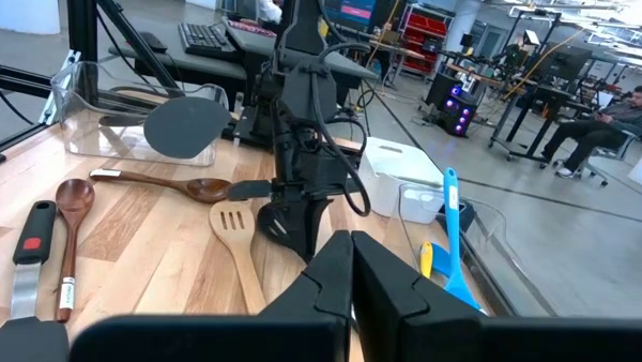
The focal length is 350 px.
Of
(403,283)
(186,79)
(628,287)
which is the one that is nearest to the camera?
(403,283)

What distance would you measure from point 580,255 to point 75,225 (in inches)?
133.80

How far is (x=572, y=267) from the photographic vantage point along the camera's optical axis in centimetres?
257.1

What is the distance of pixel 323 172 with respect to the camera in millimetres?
411

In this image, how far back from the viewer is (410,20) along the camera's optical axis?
200.54 inches

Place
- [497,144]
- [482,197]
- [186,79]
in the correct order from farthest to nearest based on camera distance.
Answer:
[497,144]
[482,197]
[186,79]

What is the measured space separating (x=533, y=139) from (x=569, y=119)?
52.9 cm

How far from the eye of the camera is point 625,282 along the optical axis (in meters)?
2.583

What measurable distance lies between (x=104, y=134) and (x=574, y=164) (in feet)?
17.013

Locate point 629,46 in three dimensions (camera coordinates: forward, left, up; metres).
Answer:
(4.441, -3.903, 1.697)

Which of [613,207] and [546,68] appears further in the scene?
[546,68]

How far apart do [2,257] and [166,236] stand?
0.156 m

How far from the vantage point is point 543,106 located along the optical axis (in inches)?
182.10

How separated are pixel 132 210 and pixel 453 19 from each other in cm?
559.9

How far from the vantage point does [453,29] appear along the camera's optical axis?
5.075m

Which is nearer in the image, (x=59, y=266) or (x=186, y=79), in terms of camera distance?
(x=59, y=266)

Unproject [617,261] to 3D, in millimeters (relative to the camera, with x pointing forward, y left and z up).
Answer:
(2840, -2426, -661)

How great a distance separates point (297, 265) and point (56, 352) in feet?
0.857

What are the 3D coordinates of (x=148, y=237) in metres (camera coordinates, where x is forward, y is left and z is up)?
(0.430, 0.215, -0.070)

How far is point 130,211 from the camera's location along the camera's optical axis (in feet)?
1.509

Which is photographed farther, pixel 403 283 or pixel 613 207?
pixel 613 207

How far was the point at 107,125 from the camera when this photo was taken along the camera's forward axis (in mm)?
539

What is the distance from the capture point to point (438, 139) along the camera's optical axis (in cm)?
445.8
